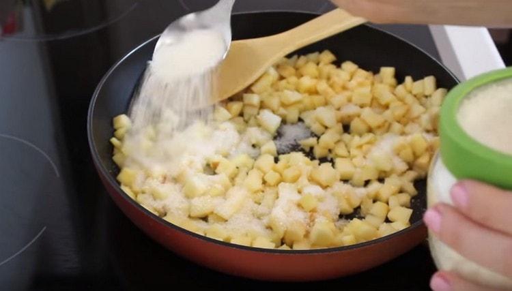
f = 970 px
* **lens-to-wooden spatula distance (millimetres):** 794
